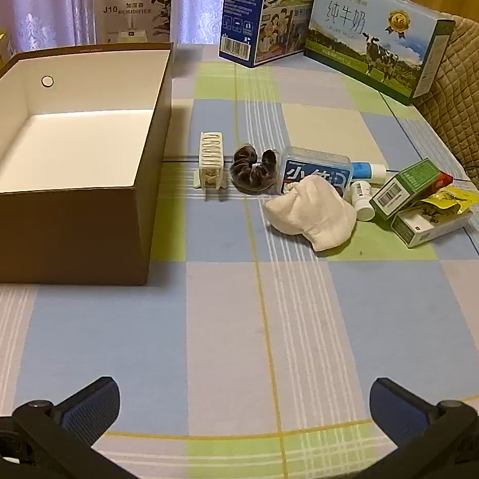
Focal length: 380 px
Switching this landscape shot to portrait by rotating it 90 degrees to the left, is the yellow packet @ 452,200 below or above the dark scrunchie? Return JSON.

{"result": "above"}

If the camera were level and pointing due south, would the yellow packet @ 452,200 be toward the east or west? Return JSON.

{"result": "west"}

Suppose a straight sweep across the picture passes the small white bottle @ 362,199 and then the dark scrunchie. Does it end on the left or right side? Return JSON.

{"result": "left"}

